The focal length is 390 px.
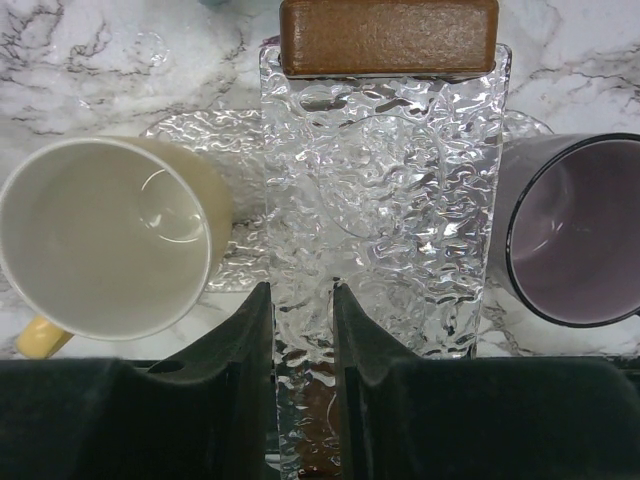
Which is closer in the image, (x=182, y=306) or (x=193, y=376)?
(x=193, y=376)

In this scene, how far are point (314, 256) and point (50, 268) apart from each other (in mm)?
113

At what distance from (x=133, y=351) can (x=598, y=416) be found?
297 mm

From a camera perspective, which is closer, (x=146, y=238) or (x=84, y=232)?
(x=84, y=232)

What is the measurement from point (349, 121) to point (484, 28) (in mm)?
43

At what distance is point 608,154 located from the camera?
17.6 centimetres

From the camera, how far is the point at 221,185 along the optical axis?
21.3 cm

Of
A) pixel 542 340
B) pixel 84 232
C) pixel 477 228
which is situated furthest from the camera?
pixel 542 340

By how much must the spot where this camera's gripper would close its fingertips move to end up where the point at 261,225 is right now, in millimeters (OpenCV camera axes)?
(-34, -31, 107)

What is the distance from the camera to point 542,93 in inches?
9.56

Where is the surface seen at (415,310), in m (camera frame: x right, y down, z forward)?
(0.033, 0.024, 0.141)

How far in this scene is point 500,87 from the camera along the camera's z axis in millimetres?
116

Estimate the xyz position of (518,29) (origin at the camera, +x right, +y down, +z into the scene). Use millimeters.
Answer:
(117, -128, 233)

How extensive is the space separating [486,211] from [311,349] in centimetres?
7.8

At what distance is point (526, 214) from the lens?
0.250 m

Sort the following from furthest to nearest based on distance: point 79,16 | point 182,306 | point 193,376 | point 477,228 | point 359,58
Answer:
point 79,16, point 182,306, point 477,228, point 359,58, point 193,376

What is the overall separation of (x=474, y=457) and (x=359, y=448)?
0.039 m

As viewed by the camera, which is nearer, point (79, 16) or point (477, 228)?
point (477, 228)

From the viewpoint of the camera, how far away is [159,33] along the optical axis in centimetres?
22.5

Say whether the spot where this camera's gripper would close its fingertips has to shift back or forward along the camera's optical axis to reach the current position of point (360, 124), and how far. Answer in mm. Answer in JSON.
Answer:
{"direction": "back", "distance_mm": 30}

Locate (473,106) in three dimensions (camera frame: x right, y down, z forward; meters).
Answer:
(0.045, -0.041, 0.118)

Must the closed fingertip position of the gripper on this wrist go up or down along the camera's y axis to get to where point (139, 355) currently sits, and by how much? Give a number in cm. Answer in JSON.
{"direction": "down", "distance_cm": 6.1}

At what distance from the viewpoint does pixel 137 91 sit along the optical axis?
232 mm

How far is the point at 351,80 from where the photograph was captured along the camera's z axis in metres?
0.114

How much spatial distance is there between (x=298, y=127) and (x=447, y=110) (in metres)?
0.045

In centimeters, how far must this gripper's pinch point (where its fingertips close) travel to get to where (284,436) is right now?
5.8

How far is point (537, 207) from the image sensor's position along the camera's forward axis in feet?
0.812
